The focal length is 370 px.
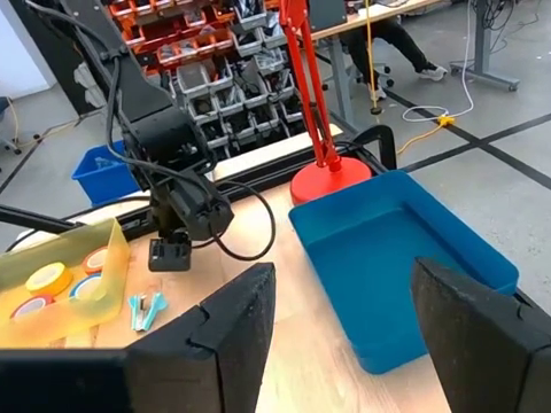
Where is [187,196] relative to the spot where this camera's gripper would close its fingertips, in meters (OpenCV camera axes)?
(-0.121, -0.030, 0.338)

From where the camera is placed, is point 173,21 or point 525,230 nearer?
point 525,230

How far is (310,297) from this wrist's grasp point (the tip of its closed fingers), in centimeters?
39.5

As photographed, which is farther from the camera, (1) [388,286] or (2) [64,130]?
(2) [64,130]

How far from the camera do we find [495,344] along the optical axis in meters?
0.063

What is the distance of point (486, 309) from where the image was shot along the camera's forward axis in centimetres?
6.8

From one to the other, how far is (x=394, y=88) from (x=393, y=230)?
3003 millimetres

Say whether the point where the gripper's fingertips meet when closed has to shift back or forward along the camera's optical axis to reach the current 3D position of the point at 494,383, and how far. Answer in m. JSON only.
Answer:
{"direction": "back", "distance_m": 0.044}

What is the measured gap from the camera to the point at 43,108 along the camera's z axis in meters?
5.209

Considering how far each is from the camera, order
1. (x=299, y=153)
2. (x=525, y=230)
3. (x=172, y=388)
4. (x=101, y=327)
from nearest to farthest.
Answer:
(x=172, y=388), (x=101, y=327), (x=299, y=153), (x=525, y=230)

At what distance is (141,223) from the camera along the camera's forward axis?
726mm

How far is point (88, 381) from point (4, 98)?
606.9 cm

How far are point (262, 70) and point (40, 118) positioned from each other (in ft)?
13.183

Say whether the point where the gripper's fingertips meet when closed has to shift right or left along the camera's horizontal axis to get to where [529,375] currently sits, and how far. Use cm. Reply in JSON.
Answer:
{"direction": "right", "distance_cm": 2.0}

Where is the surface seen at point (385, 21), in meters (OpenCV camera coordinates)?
(0.833, -1.406, 2.755)

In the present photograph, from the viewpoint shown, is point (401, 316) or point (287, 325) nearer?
point (401, 316)

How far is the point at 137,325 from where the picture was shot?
1.715 feet

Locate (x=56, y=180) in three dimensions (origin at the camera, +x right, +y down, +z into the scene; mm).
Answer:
(-1899, -226, 3402)

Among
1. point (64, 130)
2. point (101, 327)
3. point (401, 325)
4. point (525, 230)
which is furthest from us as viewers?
point (64, 130)

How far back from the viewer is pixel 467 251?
0.425 meters

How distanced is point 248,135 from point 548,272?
1842mm

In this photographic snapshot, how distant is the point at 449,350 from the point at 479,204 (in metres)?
1.914

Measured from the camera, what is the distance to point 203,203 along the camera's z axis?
43.8 centimetres

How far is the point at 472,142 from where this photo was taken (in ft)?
7.218

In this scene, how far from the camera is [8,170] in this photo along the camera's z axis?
398.8cm

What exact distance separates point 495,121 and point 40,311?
8.567ft

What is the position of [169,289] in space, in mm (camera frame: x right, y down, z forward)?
(-159, 126, 578)
